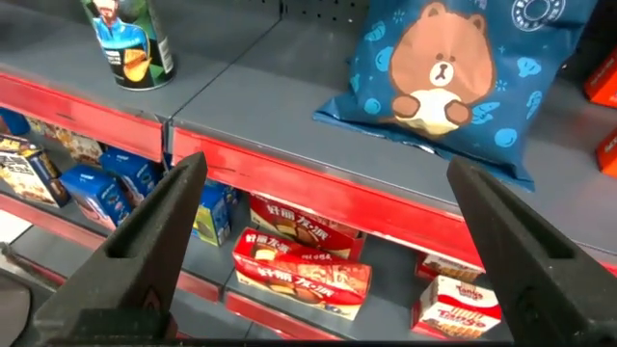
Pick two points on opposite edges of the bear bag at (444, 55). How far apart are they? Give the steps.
Actual size ~ 15.5 cm
Edges: (364, 28), (547, 90)
Size in pixels = sqrt((547 - 364)**2 + (90 - 28)**2) = 193 px
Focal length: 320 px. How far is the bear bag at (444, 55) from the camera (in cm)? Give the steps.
Depth = focal length * actual size / size in pixels = 320 * 15.5 / 193 = 25.7 cm
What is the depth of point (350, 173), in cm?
27.3
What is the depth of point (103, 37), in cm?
30.3
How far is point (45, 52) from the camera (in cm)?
38.5
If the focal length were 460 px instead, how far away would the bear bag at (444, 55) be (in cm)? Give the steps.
Depth = focal length * actual size / size in pixels = 460 * 15.5 / 193 = 36.9 cm
